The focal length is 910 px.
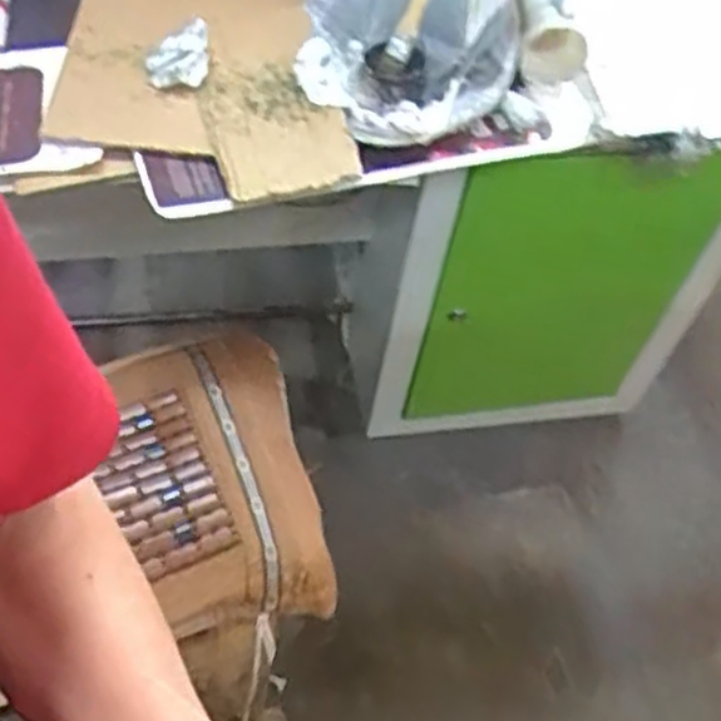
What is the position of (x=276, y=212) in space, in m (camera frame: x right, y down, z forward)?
(-0.107, -0.189, 1.152)

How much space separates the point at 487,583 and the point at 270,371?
26.82 inches

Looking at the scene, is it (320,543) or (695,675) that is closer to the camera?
(320,543)

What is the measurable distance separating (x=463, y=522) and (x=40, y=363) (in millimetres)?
1281

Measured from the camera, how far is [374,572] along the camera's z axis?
144.1 cm

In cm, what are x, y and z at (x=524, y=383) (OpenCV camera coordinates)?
(26.5, 3.6, 146.4)

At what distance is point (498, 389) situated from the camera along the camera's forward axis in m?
1.455

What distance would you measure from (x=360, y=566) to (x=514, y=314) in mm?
466

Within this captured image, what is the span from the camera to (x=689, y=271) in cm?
127.9

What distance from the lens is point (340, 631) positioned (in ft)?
4.637

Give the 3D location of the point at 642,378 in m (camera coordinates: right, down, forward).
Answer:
(0.456, 0.028, 1.468)

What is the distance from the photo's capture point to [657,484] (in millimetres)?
1602

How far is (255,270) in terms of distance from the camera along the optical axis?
170.7 cm

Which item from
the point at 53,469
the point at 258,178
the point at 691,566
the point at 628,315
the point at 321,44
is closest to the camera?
the point at 53,469

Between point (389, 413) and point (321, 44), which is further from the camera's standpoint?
point (389, 413)

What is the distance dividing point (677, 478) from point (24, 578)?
1.443m

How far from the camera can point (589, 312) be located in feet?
4.496

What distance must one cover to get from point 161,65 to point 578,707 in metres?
1.025

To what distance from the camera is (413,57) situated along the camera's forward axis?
2.953 ft

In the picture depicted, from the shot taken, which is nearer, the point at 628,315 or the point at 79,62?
the point at 79,62

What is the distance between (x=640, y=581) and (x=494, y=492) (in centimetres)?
27.2

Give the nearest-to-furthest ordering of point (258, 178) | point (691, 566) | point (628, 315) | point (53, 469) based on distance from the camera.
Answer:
point (53, 469)
point (258, 178)
point (628, 315)
point (691, 566)

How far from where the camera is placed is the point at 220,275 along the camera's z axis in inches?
68.79
